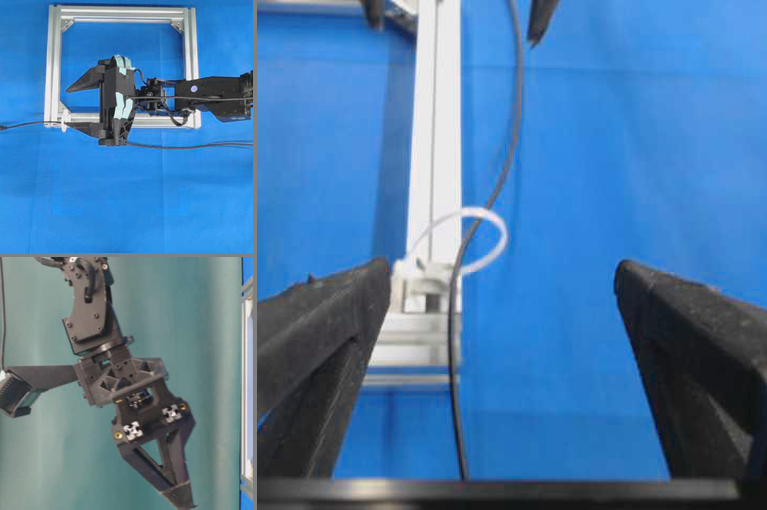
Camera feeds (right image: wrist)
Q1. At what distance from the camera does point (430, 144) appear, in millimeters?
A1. 426 mm

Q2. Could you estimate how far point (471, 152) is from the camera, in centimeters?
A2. 45.5 cm

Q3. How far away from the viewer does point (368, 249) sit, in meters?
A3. 0.398 m

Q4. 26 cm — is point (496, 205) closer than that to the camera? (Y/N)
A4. N

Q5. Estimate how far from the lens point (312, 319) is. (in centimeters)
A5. 10.4 cm

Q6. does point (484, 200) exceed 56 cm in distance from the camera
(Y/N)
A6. N

